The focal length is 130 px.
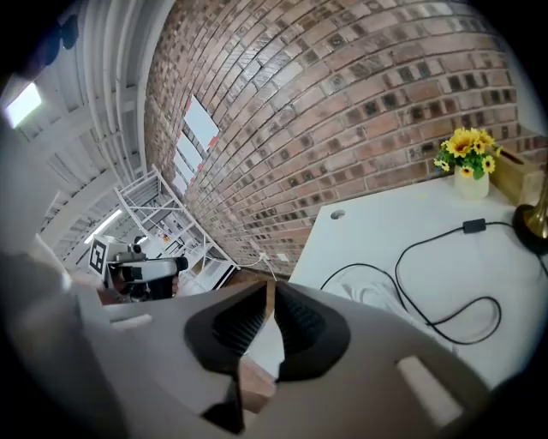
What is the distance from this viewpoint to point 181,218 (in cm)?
198.5

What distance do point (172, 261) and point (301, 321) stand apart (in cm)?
20.3

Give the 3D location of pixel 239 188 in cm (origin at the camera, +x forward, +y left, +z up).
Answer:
(81.1, 21.8, 19.5)

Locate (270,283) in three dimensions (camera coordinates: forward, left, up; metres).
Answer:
(1.405, 0.033, -0.754)

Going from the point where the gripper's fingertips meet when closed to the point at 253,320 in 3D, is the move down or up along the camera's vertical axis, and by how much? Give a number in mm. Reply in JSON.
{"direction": "down", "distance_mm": 27}

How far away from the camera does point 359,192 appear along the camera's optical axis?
461 mm

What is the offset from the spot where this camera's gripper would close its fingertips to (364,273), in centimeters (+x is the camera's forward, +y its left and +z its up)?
(13.4, -21.1, -7.1)

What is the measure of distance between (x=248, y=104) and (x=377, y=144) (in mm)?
522

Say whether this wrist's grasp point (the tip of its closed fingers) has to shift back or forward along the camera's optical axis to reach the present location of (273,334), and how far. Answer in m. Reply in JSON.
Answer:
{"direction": "forward", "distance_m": 0.130}

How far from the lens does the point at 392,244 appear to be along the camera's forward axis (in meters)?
0.243

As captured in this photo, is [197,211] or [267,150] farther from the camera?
[197,211]

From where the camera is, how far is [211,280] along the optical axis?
181.2 centimetres

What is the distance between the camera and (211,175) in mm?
868

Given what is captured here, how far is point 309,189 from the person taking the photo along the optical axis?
0.575 meters

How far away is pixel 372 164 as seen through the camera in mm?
372

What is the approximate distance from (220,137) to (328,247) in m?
0.750

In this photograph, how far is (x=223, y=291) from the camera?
0.264 ft

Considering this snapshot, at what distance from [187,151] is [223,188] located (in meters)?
0.444

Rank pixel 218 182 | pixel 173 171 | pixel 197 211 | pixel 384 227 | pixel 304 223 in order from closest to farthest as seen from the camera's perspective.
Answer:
pixel 384 227 < pixel 304 223 < pixel 218 182 < pixel 173 171 < pixel 197 211

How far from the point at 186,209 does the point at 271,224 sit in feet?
4.500

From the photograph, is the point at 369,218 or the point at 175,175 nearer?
the point at 369,218

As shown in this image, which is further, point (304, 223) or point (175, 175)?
point (175, 175)

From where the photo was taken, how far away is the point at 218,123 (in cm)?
56.7

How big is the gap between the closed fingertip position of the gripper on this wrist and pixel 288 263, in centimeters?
106.8

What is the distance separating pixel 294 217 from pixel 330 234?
33.8 centimetres

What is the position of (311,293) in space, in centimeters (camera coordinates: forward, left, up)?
(8.3, -2.7, -5.4)

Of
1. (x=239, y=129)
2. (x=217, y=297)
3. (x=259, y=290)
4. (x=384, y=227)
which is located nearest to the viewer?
(x=217, y=297)
